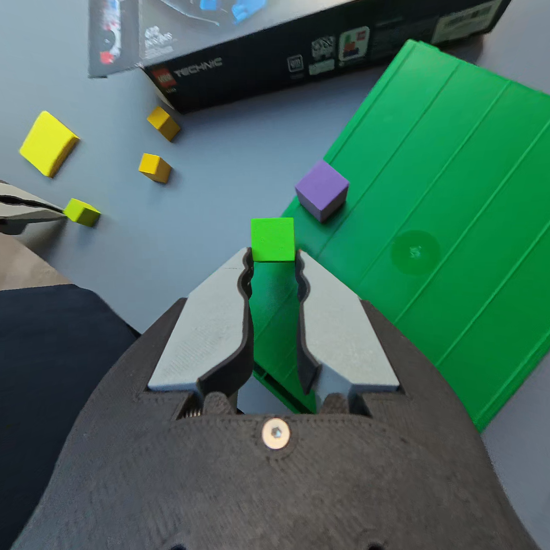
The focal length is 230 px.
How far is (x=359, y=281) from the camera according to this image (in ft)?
0.534

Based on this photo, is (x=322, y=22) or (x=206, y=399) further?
(x=322, y=22)

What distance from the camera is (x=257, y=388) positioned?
0.895ft

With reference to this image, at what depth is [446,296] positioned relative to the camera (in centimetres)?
15.0

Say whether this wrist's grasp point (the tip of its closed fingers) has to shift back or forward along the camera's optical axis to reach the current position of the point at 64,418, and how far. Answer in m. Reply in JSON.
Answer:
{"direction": "forward", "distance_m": 0.050}

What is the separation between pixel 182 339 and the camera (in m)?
0.076

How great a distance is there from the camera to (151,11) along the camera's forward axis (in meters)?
0.265

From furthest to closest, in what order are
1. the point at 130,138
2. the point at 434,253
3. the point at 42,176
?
the point at 42,176
the point at 130,138
the point at 434,253

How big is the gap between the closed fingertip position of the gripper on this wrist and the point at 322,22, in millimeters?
255

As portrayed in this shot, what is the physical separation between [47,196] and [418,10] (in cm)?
54.0

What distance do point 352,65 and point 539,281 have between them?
0.295m

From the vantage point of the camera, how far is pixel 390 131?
16.9cm

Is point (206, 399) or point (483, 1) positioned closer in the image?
point (206, 399)

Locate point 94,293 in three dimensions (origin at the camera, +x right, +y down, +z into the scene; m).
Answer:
(-0.263, 0.027, 0.336)

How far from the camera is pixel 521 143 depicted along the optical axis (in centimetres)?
15.0

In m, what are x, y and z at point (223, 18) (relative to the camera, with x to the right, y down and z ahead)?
(-0.054, -0.273, 0.246)

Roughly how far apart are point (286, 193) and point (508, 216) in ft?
0.677

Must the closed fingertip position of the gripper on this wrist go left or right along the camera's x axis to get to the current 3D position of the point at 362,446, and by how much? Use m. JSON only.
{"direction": "right", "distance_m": 0.019}

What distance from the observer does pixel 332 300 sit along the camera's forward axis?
0.094 m

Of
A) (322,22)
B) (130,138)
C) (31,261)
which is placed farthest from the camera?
(31,261)

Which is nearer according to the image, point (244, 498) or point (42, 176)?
point (244, 498)

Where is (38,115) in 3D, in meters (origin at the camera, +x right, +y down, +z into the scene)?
(-0.397, -0.268, 0.388)

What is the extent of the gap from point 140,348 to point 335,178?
0.459 ft

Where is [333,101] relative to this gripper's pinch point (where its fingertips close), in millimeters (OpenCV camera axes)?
(73, -202, 134)

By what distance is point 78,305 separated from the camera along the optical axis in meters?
0.303

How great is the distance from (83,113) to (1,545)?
50.1 cm

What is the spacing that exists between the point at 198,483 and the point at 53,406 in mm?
254
